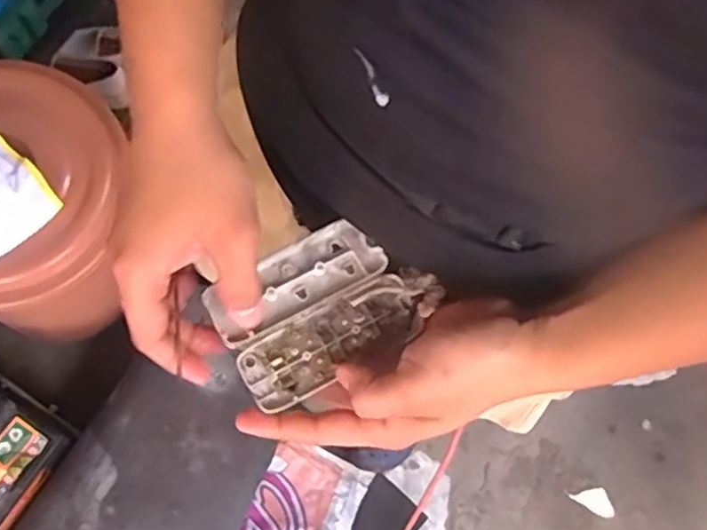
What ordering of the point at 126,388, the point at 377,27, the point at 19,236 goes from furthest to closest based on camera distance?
the point at 126,388 → the point at 19,236 → the point at 377,27

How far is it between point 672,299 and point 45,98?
0.92 metres

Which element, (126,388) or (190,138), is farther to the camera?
(126,388)

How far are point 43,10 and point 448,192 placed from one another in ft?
3.75

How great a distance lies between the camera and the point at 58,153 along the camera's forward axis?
3.230 ft

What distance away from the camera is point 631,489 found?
1.30 metres

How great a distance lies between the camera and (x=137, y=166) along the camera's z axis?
14.44 inches

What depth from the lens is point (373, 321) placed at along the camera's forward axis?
420 millimetres

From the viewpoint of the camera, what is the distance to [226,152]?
1.194ft

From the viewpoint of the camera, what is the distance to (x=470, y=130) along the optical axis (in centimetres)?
31.3

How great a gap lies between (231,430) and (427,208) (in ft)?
2.29

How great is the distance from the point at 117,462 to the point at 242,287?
0.72 metres

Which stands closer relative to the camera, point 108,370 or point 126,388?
point 126,388

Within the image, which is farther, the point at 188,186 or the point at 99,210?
the point at 99,210

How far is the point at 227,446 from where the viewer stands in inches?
38.38

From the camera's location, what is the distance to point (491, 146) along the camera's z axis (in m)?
0.32

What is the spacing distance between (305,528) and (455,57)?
3.191ft

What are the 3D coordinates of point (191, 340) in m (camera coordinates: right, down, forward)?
(-0.102, 0.048, 0.422)

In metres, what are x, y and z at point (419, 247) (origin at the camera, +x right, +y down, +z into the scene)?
(0.037, -0.009, 0.411)

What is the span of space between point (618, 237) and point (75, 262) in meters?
0.75

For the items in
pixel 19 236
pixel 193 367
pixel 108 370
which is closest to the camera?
pixel 193 367

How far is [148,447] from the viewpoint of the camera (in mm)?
970

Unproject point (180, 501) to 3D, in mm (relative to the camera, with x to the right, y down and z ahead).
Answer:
(-250, 341, 944)
